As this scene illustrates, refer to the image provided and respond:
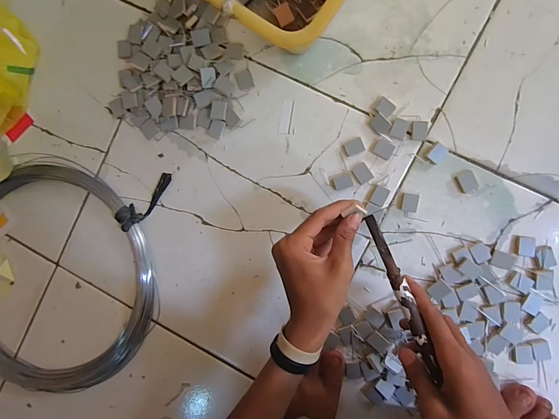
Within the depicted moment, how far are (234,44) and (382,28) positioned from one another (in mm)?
197

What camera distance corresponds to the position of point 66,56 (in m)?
0.507

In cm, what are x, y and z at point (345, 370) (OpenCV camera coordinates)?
(9.1, 21.9, 45.7)

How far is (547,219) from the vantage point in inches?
16.03

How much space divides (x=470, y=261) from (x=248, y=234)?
11.52 inches

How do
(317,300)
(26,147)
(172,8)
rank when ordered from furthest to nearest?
1. (26,147)
2. (172,8)
3. (317,300)

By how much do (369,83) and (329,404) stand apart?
42.3cm

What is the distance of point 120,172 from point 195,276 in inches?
7.47

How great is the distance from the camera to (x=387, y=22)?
0.435m

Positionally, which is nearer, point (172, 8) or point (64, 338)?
point (172, 8)

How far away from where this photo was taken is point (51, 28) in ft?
1.665

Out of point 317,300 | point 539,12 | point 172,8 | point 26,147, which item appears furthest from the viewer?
point 26,147

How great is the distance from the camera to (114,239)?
514mm

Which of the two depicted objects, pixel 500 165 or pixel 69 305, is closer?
pixel 500 165

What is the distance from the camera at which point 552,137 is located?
1.334 ft

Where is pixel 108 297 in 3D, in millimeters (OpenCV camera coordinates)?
(-256, 132, 514)

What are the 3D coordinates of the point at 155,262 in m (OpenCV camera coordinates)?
(-0.180, 0.076, 0.496)

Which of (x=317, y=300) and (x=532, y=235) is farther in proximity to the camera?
(x=532, y=235)

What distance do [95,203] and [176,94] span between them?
20.7cm

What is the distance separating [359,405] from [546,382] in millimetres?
235

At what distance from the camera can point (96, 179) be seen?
1.668 ft

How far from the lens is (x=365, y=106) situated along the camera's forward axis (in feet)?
1.450

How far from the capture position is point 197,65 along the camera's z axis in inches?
17.76
